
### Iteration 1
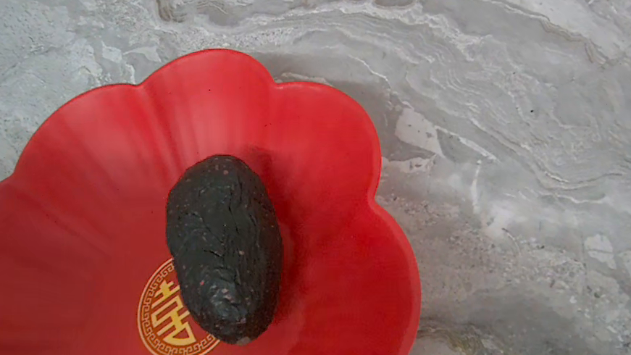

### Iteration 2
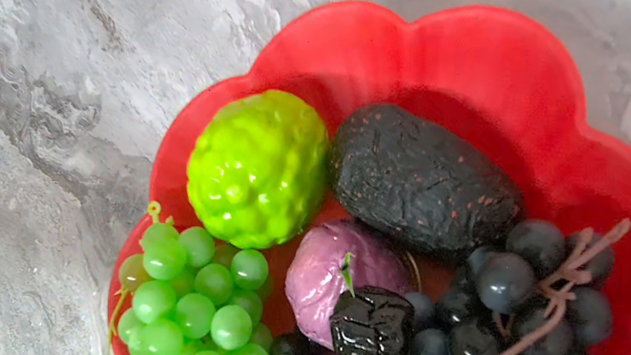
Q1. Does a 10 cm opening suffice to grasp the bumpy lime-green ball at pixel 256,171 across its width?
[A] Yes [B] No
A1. A

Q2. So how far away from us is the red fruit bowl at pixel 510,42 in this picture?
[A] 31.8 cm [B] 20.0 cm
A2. B

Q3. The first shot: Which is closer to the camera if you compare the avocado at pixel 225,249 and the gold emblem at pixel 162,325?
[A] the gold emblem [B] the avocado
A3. B

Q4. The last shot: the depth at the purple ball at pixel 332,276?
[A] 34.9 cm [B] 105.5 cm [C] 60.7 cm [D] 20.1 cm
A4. D

